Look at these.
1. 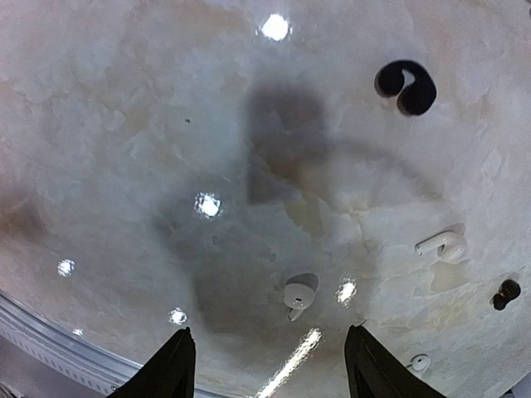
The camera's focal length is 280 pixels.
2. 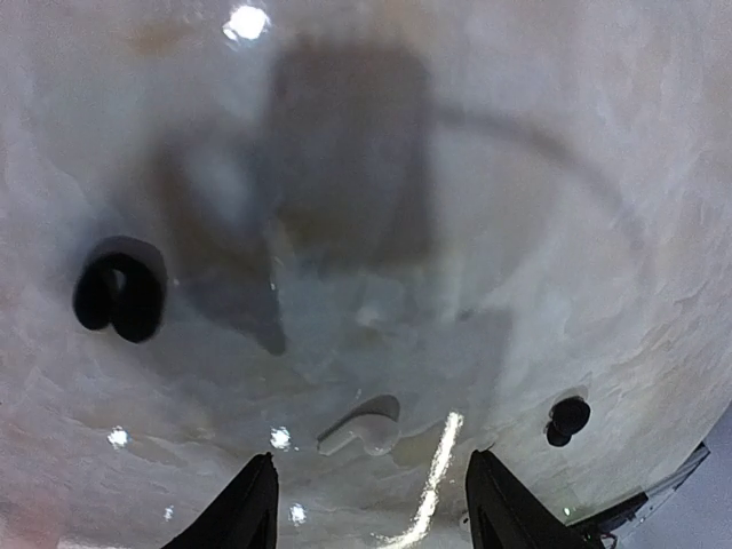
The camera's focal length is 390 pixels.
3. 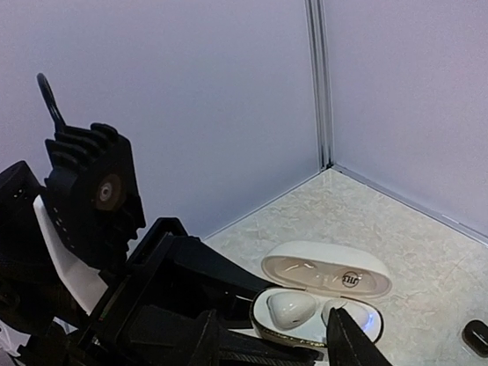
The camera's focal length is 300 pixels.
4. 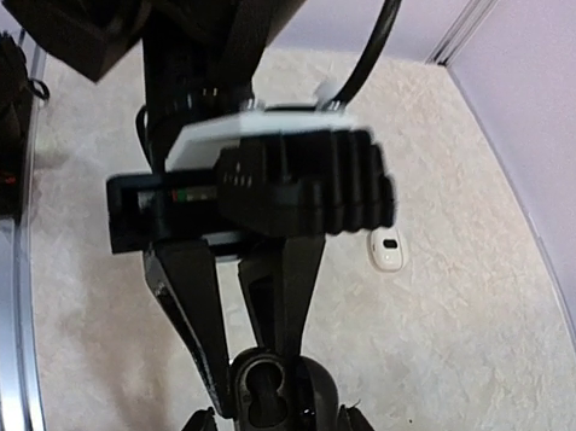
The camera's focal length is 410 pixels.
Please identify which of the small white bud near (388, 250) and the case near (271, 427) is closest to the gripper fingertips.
The closer one is the case.

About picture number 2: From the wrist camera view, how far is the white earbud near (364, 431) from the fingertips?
4.8 centimeters in a straight line.

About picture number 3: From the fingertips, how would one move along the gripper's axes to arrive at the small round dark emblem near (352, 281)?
3.1 centimeters right, 0.1 centimeters up and 1.9 centimeters forward in the gripper frame.

